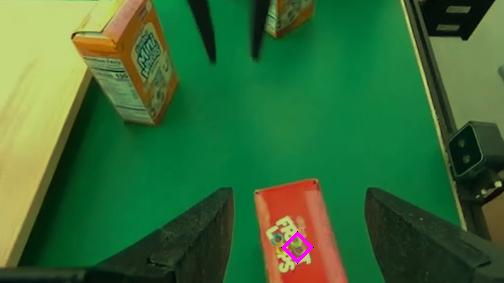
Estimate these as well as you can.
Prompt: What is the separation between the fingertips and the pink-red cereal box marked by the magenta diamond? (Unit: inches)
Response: Looks like 3.1 in.

